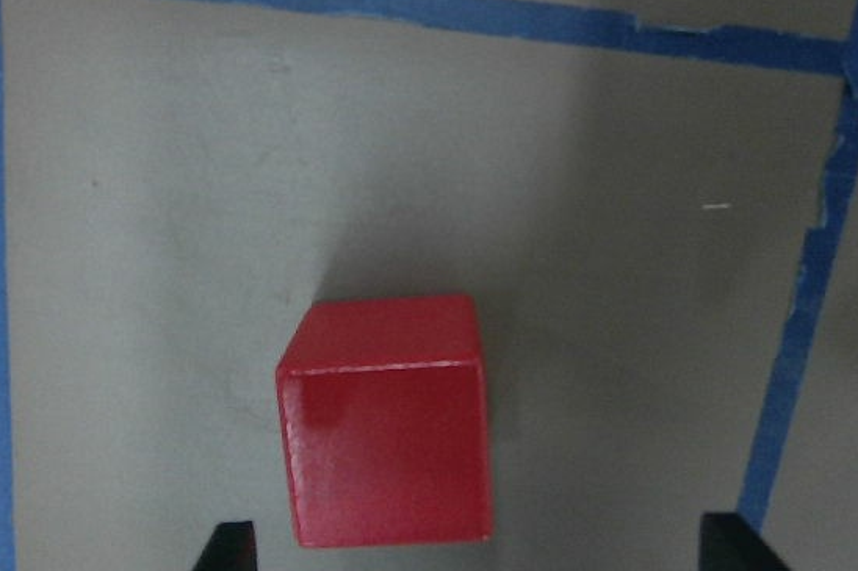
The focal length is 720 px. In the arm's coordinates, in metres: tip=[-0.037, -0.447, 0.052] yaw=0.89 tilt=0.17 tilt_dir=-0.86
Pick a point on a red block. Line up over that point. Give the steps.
Red block: at (378, 376)
Spot straight below the gripper: (469, 499)
Offset right in the picture: about -0.022 m
Offset up in the picture: about 0.031 m
Picture right, in the arm's axes = (cos(yaw), sin(yaw)) = (cos(0.89), sin(0.89)) = (0.629, 0.777)
Picture up, in the arm's axes = (-sin(yaw), cos(yaw)) = (-0.777, 0.629)
Move = offset right * picture right + offset up * picture up = -0.022 * (0.629, 0.777) + 0.031 * (-0.777, 0.629) = (-0.038, 0.002) m
Goal = tip + move = (-0.037, -0.447) + (-0.038, 0.002) = (-0.075, -0.445) m
Distance to move = sqrt((-0.038)^2 + 0.002^2) = 0.038 m
Lined up to begin with (within 0.02 m)? 0.038 >= 0.02, so no
